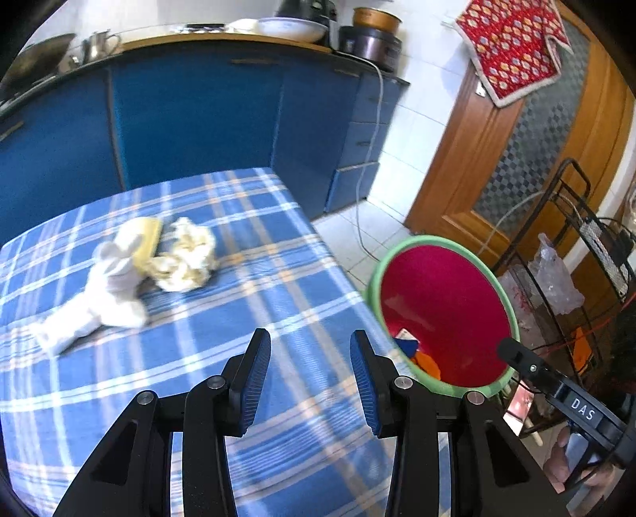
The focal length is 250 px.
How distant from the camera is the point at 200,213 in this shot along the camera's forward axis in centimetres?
27.4

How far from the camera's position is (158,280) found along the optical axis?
183 mm

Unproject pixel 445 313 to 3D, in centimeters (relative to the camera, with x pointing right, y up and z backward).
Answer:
(25.5, -8.0, -41.9)

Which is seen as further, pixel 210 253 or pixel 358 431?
pixel 210 253

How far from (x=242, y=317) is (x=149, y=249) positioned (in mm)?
120

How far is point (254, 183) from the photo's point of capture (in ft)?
1.102

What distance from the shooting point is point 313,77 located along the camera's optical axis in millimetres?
593

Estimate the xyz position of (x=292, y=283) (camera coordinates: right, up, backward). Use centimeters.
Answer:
(-1.9, -1.1, -22.8)

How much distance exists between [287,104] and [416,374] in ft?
2.464

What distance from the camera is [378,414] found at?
0.218 ft

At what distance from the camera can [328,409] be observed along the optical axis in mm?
157

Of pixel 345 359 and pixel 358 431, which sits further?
pixel 345 359

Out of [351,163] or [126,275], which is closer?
[126,275]

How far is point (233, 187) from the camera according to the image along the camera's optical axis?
0.322m

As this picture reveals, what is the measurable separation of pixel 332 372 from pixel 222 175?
0.319 meters

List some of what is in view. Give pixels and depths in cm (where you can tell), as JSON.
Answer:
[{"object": "black wire rack", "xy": [576, 255]}, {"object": "white cable", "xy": [380, 99]}, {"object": "blue plaid tablecloth", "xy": [239, 286], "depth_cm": 21.5}, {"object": "yellow sponge", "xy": [147, 239], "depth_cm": 21.0}, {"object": "crumpled yellowish paper", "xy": [187, 255], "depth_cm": 18.0}, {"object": "wooden door", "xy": [529, 151]}]

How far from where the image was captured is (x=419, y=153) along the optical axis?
1.091 meters

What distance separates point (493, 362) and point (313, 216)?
1017 millimetres
